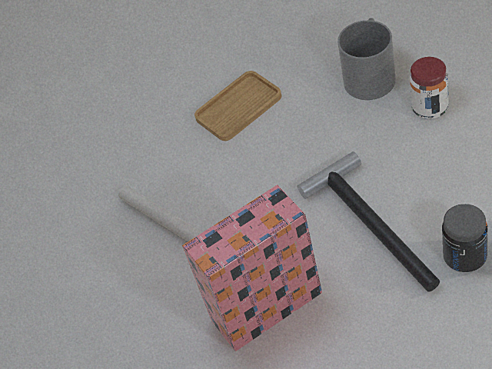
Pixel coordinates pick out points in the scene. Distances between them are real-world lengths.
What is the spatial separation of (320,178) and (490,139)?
28.9 centimetres

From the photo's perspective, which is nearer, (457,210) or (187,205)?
(457,210)

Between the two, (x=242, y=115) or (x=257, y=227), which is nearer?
(x=257, y=227)

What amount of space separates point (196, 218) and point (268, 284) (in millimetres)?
271

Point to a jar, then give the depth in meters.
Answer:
[464,237], 1.483 meters

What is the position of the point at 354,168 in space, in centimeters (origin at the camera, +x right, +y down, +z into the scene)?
(17.9, -2.6, 170.2)

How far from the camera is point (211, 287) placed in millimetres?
1403

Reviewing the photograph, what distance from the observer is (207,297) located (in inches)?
58.11

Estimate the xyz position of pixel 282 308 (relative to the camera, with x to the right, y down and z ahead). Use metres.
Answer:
(0.054, 0.184, 1.538)

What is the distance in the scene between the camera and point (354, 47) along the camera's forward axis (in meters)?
1.817

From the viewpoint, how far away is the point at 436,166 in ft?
5.534

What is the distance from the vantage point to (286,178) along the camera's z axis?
67.90 inches

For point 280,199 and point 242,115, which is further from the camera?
point 242,115

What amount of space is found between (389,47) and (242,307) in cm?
53.8

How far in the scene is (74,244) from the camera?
1717 mm

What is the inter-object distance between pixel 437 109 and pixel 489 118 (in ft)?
0.288

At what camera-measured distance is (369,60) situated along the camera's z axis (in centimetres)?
172.4

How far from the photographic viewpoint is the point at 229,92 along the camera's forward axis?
1.866 meters
